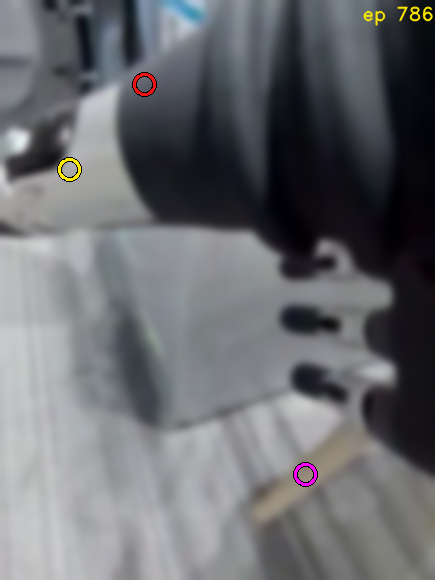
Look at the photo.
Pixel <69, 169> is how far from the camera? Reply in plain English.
The estimated depth of pixel <69, 169> from the camera is 7.2 centimeters.
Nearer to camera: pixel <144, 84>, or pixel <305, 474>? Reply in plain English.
Of pixel <305, 474> and pixel <144, 84>, the one nearer the lens is pixel <144, 84>.
